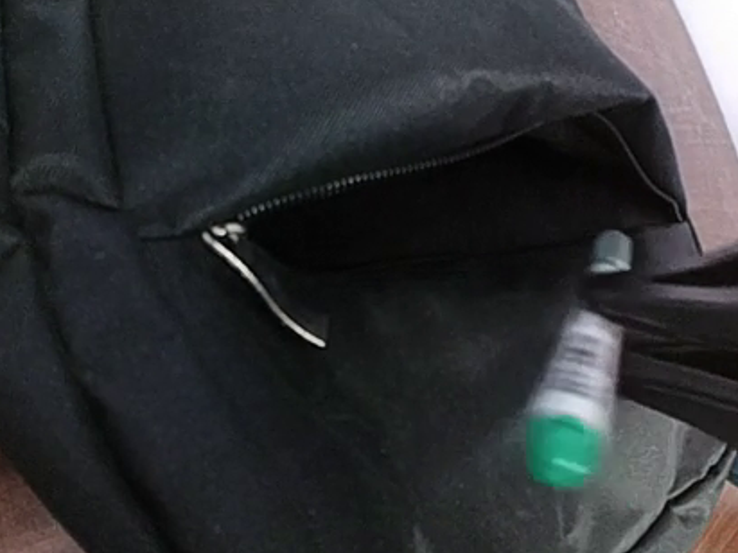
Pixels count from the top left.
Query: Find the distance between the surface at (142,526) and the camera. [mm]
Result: 69
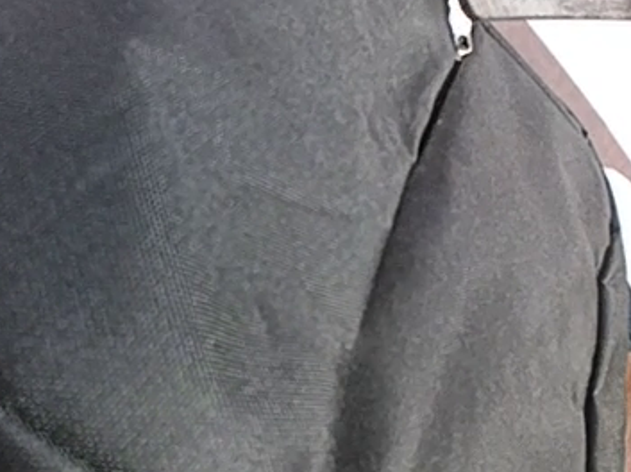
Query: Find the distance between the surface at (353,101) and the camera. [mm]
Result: 130
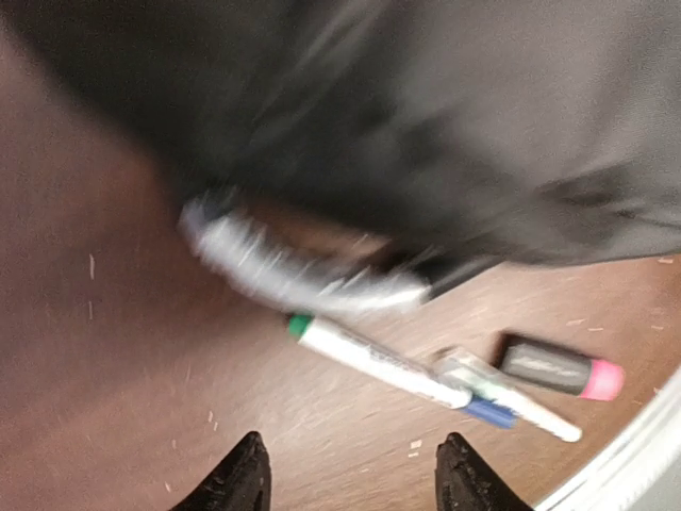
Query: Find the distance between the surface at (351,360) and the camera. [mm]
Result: 162
